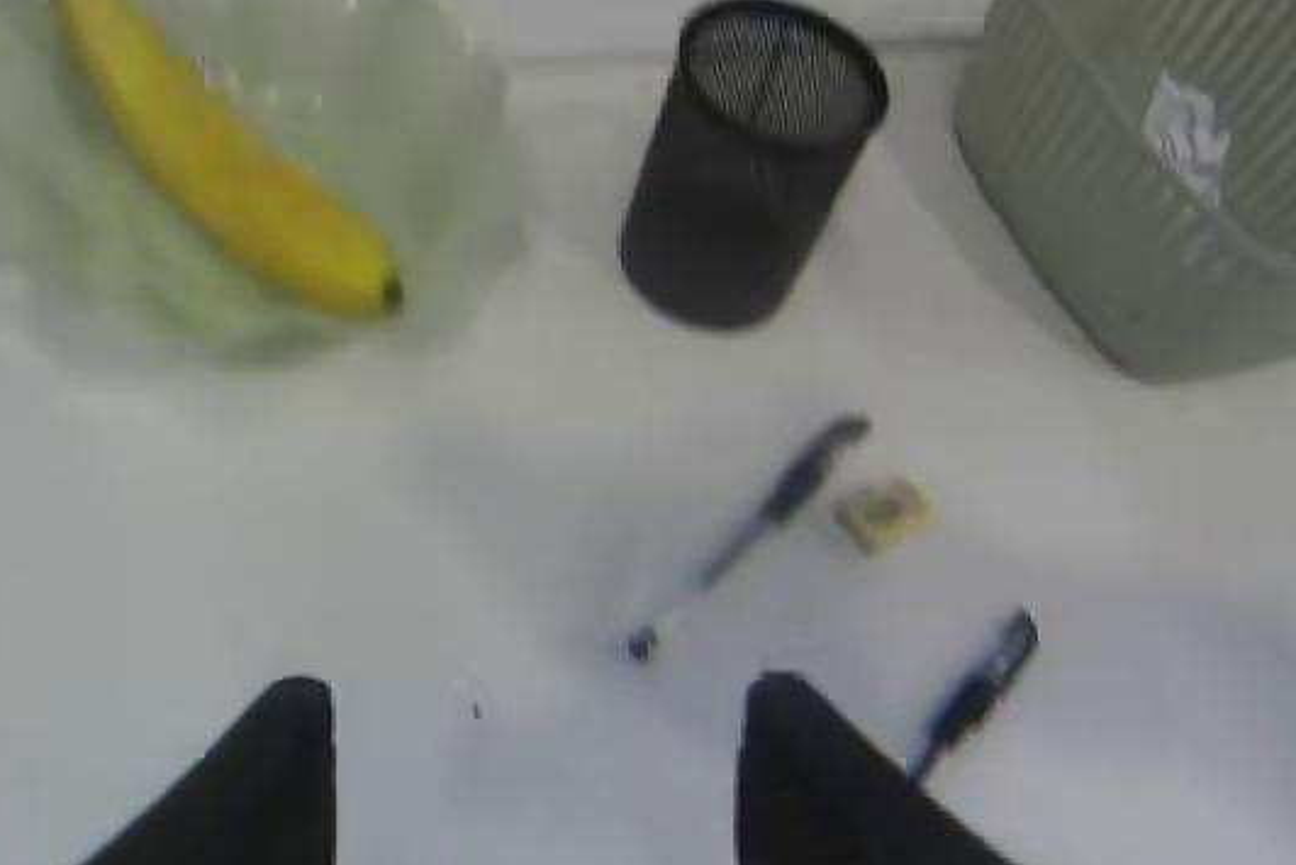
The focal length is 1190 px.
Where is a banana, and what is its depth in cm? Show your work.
Position in the image: (259, 205)
Edges: (144, 167), (219, 96)
Size in pixels = sqrt((219 - 144)**2 + (167 - 96)**2) = 103 px
Actual size ~ 4.1 cm
Distance = focal length * actual size / size in pixels = 1190 * 4.1 / 103 = 47.4 cm
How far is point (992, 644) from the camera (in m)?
0.454
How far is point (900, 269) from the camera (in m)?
0.557
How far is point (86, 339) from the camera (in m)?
0.453
